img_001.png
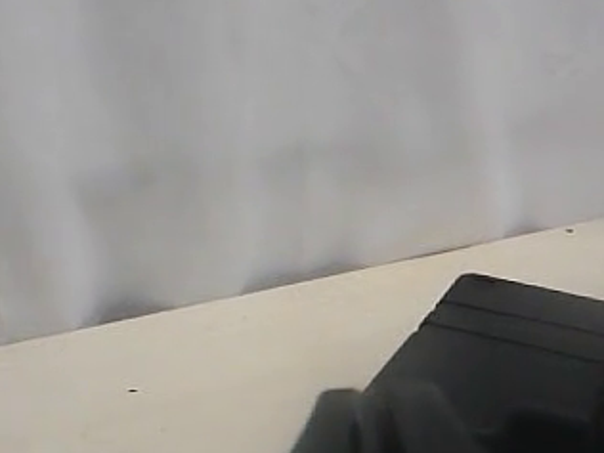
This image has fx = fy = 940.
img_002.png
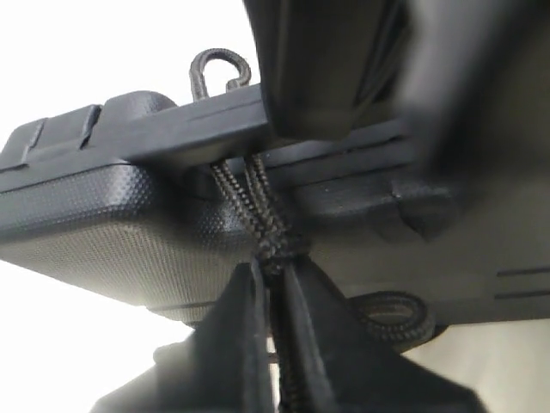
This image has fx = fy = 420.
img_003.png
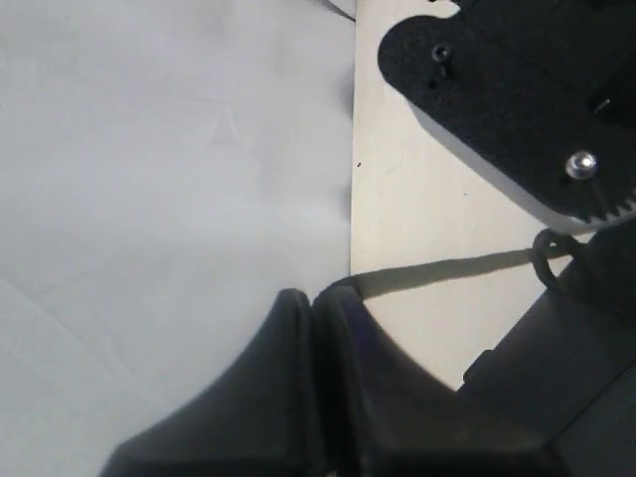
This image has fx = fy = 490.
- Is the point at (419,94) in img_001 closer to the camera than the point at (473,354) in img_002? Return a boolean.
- False
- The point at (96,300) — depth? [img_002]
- 388 millimetres
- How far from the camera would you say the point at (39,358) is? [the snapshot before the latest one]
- 374 millimetres
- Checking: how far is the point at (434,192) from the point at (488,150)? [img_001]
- 72 millimetres
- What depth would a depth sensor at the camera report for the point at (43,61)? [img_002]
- 371 millimetres
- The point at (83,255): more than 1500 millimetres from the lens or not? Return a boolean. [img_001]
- False
